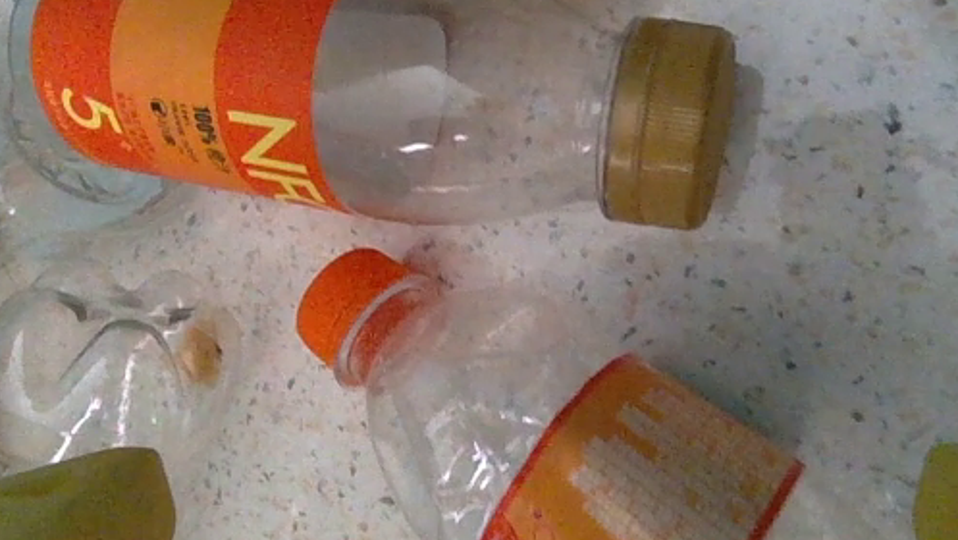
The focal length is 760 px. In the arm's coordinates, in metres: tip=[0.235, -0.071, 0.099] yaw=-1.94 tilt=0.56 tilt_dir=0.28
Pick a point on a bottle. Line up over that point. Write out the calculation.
Bottle: at (386, 87)
Going straight down, the gripper lands at: (648, 370)
Error right in the picture ≈ -0.044 m
Error up in the picture ≈ 0.056 m
Picture right, in the arm's axes = (cos(yaw), sin(yaw)) = (cos(-1.94), sin(-1.94)) = (-0.361, -0.933)
Picture up, in the arm's axes = (-sin(yaw), cos(yaw)) = (0.933, -0.361)
Move = error right × picture right + error up × picture up = -0.044 × (-0.361, -0.933) + 0.056 × (0.933, -0.361) = (0.068, 0.021) m
Target = tip + move = (0.235, -0.071) + (0.068, 0.021) = (0.303, -0.050) m
Length of the move = √(0.068² + 0.021²) = 0.071 m
Lined up before moving (within 0.02 m)? 0.071 ≥ 0.02, so no
